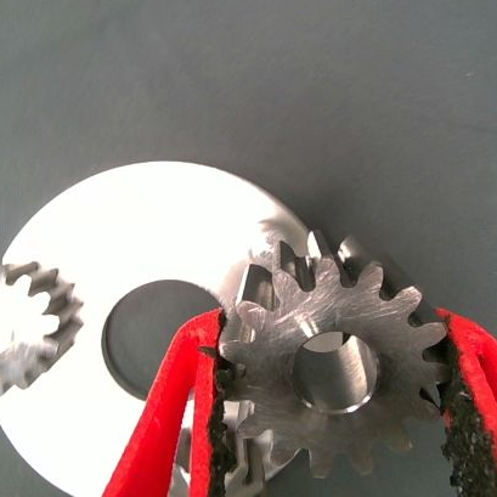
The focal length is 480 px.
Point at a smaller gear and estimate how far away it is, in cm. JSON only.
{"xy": [0, 326], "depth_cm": 15.3}
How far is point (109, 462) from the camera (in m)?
0.187
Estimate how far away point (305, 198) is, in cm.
19.8
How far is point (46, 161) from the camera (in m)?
0.185
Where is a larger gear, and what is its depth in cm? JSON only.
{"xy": [332, 350], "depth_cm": 9.1}
